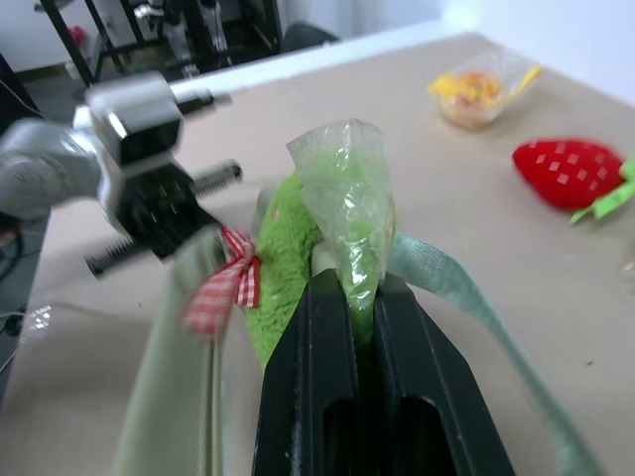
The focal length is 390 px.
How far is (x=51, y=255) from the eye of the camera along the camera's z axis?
0.433m

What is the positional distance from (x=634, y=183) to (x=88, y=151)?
18.68 inches

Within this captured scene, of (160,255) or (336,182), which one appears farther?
(160,255)

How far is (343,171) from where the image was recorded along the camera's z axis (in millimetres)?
98

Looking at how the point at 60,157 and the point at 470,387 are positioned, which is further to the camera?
the point at 60,157

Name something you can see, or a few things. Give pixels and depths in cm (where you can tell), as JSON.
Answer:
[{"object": "red-and-white checked bow", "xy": [224, 284]}, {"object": "green plush keychain", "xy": [289, 247], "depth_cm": 12.5}]

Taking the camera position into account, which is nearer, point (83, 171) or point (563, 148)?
point (83, 171)

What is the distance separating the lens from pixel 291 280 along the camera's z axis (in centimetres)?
12.1

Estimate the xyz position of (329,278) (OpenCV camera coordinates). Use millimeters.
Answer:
(4, 8, 80)

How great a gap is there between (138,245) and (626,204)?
44.5 cm

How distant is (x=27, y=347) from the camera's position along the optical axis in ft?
1.148

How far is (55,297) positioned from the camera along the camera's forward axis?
0.388 metres

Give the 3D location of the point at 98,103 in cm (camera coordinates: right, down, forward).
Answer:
(-12.1, -7.6, 22.0)

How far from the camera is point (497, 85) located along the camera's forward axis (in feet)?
1.598

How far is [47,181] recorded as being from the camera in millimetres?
288

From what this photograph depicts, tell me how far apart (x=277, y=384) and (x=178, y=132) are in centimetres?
21.6

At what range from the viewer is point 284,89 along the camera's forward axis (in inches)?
26.97
